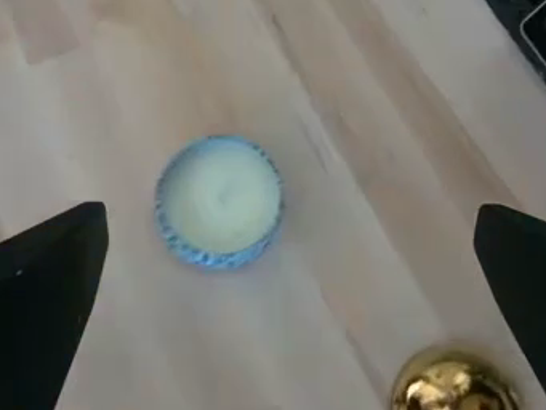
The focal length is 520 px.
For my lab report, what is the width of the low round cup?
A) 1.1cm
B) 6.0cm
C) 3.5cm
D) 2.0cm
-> B
